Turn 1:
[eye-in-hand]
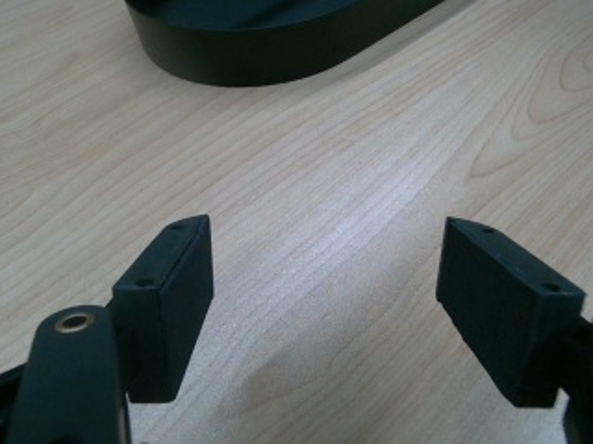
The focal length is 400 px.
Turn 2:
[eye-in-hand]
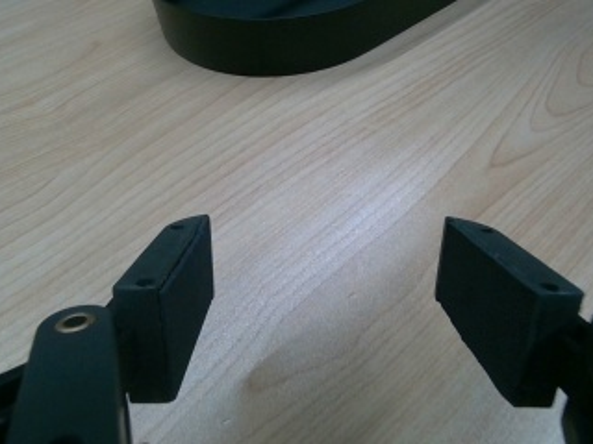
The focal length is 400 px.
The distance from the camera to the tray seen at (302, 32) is 193 millimetres.
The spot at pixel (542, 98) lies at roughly 189 millimetres from the camera.
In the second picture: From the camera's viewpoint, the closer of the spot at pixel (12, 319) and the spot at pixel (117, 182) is the spot at pixel (12, 319).
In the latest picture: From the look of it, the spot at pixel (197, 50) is 211 millimetres from the camera.
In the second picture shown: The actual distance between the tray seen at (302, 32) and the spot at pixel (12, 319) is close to 171 millimetres.
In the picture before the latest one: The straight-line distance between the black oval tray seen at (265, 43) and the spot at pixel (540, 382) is 173 millimetres.
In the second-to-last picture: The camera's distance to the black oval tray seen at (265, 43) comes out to 189 millimetres.
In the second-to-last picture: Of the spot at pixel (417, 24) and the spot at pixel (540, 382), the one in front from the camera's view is the spot at pixel (540, 382).
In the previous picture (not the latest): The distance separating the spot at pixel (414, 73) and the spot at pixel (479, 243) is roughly 146 millimetres.
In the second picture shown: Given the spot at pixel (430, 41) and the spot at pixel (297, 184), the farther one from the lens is the spot at pixel (430, 41).
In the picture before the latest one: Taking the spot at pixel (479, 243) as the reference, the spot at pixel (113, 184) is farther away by 88 millimetres.
